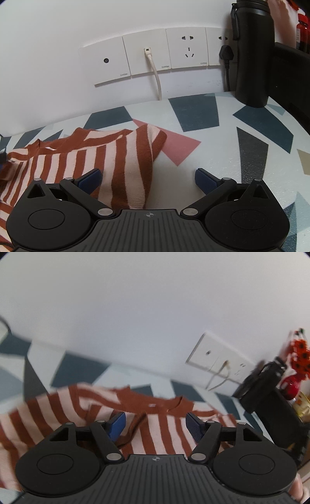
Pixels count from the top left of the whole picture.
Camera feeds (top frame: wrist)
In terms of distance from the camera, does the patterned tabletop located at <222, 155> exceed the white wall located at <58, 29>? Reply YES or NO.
NO.
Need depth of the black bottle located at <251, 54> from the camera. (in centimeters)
18.2 centimeters.
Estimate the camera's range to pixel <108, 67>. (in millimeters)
271 millimeters.
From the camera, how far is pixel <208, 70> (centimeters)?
28.5 centimeters.
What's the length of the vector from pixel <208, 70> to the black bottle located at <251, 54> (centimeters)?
11.6 centimeters.
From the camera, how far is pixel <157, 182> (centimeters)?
15.9 centimeters.
